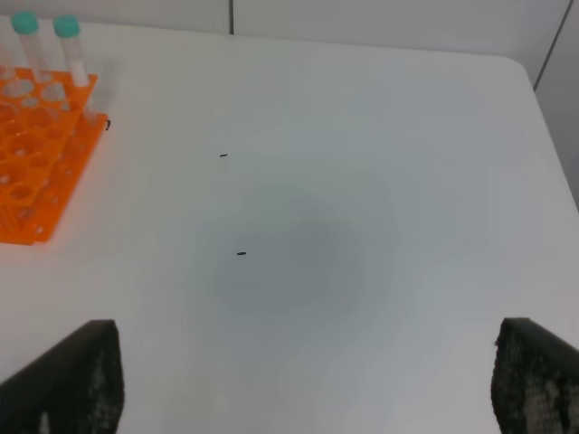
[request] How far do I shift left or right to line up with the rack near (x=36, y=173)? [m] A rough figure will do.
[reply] 0.19 m left
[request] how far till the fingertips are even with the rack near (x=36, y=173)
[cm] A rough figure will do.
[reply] 33 cm
